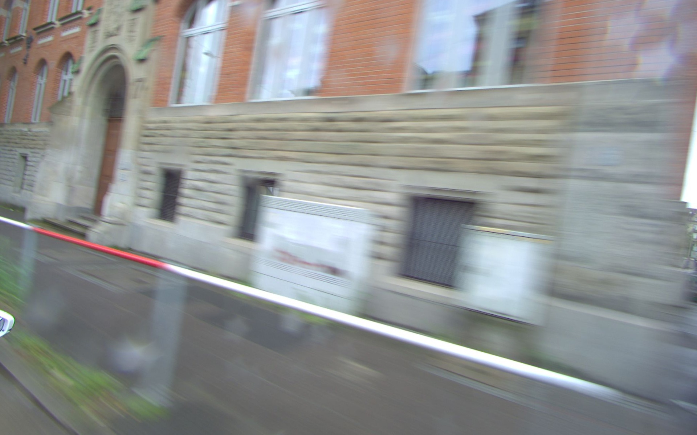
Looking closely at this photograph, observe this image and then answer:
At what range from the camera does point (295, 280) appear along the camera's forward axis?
18.1ft

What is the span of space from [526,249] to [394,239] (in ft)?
6.15

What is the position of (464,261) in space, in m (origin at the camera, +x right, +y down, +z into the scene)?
(1.63, 0.47, 5.12)

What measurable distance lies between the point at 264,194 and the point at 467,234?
4017 mm

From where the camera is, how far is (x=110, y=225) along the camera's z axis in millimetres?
8804

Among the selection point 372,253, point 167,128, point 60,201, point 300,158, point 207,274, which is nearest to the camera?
point 372,253

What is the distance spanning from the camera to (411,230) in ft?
18.2

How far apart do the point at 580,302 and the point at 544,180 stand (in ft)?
4.69

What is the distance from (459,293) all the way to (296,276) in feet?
7.94

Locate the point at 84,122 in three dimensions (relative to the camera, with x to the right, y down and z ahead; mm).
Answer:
(-8318, -3166, 11200)

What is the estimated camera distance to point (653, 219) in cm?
373

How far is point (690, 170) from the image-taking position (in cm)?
946

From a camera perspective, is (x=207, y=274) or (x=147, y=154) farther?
(x=147, y=154)

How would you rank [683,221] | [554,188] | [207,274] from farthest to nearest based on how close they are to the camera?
[683,221]
[207,274]
[554,188]

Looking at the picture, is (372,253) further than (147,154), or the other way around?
(147,154)

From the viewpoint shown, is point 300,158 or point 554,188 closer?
point 554,188

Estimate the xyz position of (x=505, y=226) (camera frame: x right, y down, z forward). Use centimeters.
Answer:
(197, -1, 454)

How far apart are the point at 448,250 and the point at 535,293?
1315 millimetres

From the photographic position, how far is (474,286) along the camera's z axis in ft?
14.2

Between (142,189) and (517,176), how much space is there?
8.64 metres

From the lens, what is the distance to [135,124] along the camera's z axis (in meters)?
9.21

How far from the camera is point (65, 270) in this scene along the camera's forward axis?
20.4 ft

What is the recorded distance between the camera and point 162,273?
693cm
